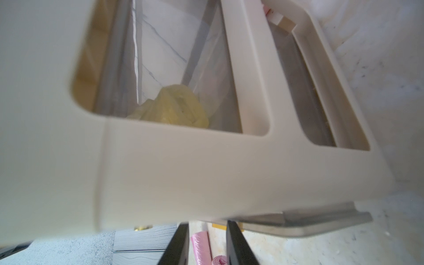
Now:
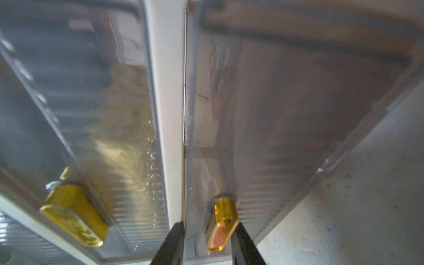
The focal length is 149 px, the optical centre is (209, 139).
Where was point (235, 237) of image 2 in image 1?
on the gripper
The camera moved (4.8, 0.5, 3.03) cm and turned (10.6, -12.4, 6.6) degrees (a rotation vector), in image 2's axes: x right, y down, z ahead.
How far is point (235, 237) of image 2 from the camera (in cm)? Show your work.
Match in image 1: it moves with the camera, so can't triangulate
Depth ≈ 8.1 cm
